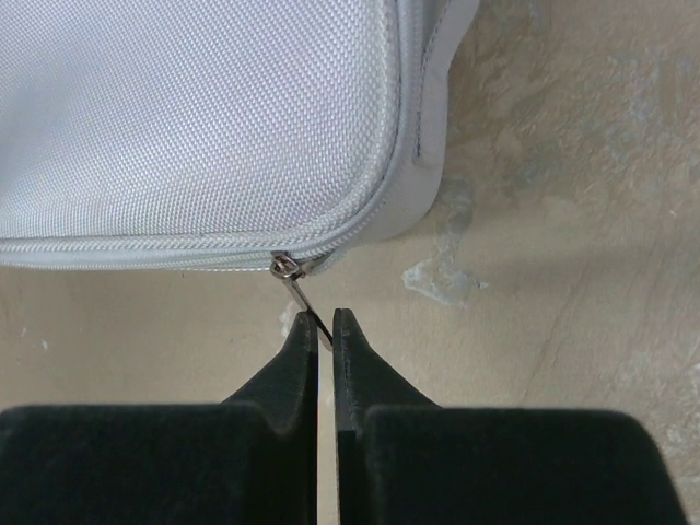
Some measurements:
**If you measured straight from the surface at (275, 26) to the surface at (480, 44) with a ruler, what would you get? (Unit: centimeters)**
10.2

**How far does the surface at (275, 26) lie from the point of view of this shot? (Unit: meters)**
0.131

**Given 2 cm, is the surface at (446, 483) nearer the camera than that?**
No

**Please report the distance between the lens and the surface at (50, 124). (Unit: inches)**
6.6

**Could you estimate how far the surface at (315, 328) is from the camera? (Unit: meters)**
0.125

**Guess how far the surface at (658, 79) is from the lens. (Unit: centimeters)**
17.8

